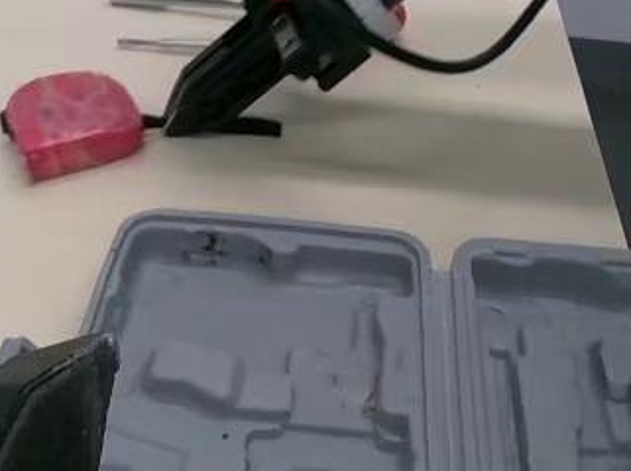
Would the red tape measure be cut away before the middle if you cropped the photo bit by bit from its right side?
No
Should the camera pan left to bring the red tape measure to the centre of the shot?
Yes
